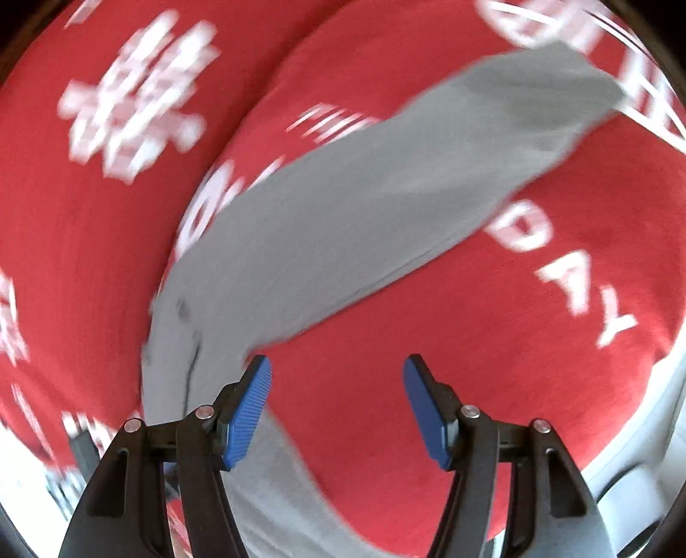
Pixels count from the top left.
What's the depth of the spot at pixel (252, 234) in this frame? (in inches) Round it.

About 9 in from the camera.

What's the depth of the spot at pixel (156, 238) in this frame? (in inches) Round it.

About 12 in from the camera.

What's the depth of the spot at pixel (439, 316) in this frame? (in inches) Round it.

About 5 in from the camera.

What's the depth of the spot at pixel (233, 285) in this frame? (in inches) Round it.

About 9 in from the camera.

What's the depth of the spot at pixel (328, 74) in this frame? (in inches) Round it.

About 8 in from the camera.

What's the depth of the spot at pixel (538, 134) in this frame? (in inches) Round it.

About 4 in from the camera.

